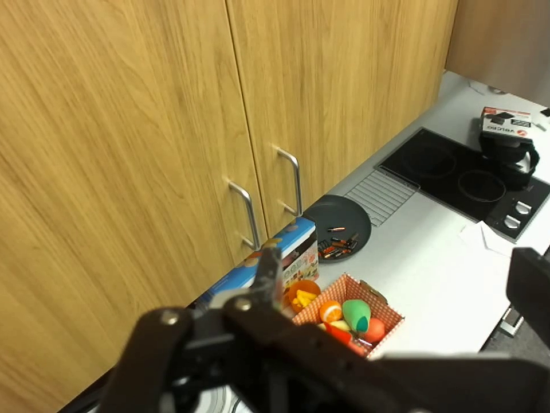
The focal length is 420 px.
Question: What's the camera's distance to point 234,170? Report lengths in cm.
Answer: I'd estimate 49.3 cm.

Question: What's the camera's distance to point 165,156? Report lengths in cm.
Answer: I'd estimate 41.9 cm.

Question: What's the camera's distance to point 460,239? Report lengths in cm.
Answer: I'd estimate 116.3 cm.

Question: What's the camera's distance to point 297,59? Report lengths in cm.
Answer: I'd estimate 47.2 cm.

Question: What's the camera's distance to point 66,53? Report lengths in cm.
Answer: I'd estimate 31.5 cm.

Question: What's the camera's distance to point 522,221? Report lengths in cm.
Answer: I'd estimate 118.2 cm.

